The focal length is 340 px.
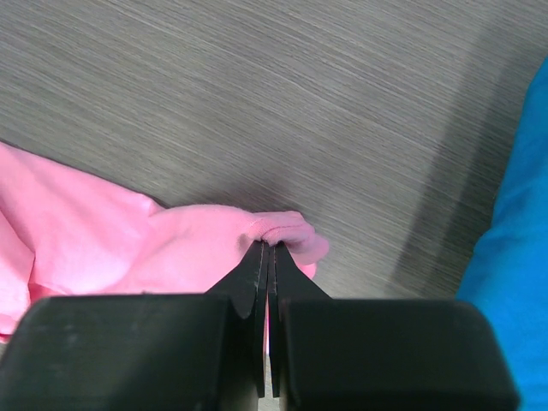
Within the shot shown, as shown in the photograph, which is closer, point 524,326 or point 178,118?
point 524,326

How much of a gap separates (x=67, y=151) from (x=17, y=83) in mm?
81

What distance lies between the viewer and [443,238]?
0.313m

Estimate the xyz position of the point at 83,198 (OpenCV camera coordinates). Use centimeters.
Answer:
(-18.0, -0.6, 31.2)

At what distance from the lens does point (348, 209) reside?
0.315m

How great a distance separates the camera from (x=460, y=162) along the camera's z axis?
30.8cm

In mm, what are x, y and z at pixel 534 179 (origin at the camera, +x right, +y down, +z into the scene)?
(160, -16, 204)

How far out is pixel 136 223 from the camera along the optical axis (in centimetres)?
31.0

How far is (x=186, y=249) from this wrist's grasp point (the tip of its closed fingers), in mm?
155

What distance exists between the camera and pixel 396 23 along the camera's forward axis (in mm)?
303

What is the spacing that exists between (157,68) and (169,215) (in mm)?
140

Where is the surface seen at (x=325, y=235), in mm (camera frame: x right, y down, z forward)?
(48, 28, 317)

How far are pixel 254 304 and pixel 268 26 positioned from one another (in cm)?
29.7

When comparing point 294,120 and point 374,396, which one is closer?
point 374,396

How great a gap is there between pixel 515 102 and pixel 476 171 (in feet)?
0.234

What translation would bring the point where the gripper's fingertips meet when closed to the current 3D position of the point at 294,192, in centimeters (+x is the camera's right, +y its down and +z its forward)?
(2.0, -3.0, 16.7)

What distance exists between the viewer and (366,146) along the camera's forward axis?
1.020 ft

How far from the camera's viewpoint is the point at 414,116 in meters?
0.307

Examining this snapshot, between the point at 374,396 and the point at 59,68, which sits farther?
the point at 59,68

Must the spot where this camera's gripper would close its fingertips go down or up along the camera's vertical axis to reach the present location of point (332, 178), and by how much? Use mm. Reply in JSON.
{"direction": "up", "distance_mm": 43}

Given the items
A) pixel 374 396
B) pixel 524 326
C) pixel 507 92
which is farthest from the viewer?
pixel 507 92

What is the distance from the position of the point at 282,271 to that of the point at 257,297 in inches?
0.79

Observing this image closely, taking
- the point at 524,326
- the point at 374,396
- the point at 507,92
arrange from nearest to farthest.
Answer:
the point at 374,396, the point at 524,326, the point at 507,92

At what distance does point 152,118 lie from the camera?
0.317 m

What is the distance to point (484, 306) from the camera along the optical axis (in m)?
0.213

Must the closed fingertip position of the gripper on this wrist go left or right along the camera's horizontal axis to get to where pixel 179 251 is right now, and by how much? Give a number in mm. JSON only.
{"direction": "left", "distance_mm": 79}

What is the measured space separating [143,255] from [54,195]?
4.06 inches
